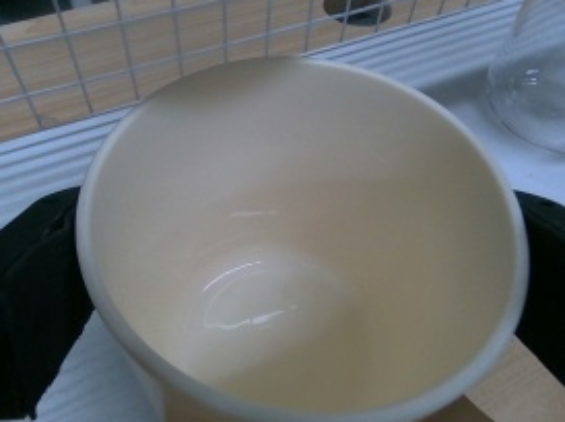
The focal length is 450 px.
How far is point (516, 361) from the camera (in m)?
0.169
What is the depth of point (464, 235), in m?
0.091
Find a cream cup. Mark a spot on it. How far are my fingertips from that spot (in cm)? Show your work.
Where the fingertips would meet: at (281, 213), depth ≈ 11.4 cm
Cream cup: at (300, 245), depth ≈ 13.7 cm
Forward = object depth - fingertip depth = 13.7 - 11.4 = 2.3 cm
Right of the fingertips ≈ 0.8 cm
Down from the fingertips ≈ 1.2 cm
Straight-line distance = √(forward² + right² + down²) = √(2.3² + 0.8² + 1.2²) = 2.7 cm
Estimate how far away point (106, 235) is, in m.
0.085
